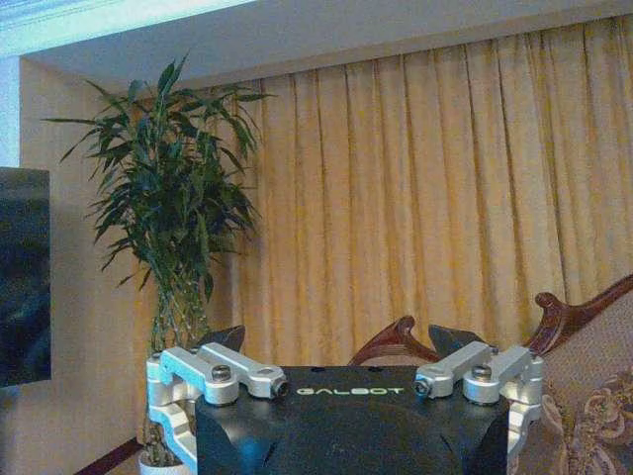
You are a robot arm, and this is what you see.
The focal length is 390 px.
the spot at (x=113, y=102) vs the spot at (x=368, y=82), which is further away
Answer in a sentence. Between the spot at (x=113, y=102) and the spot at (x=368, y=82), the object deeper in the scene is the spot at (x=368, y=82).
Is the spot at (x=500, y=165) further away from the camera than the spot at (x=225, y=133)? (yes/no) no
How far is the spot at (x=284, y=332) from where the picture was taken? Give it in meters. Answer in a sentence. The distance between the camera and the spot at (x=284, y=332) comes out to 2.36 m.
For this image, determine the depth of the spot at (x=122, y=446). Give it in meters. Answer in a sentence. The range from the camera to the spot at (x=122, y=446) is 2.40 m.
